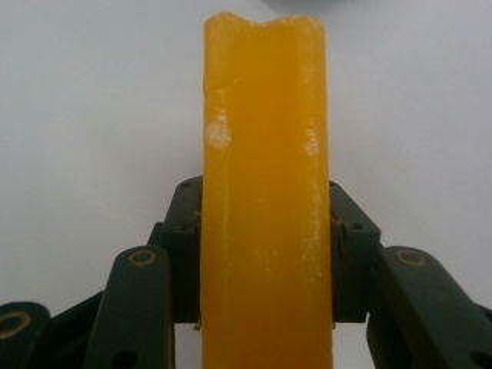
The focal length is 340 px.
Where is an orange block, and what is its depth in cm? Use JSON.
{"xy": [265, 226], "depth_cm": 7.6}
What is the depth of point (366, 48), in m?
0.211
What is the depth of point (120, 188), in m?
0.188
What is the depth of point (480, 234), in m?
0.184
